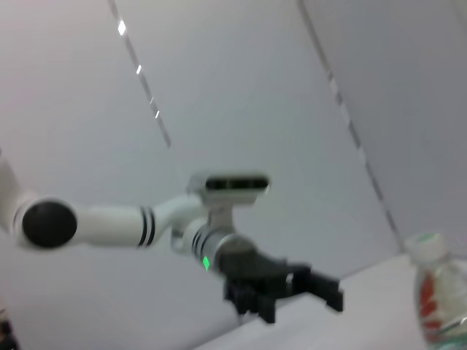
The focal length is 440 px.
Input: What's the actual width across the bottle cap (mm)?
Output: 30 mm
